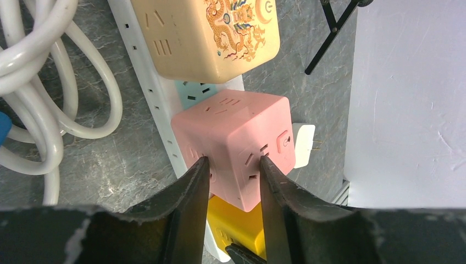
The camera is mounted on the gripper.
If a fog effect that thickens with distance were added to this image, which of the white power strip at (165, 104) or the beige cube plug would look more washed out?

the white power strip

If a cord tied at the lens exactly reached the white power strip, would it be too short for the beige cube plug?

no

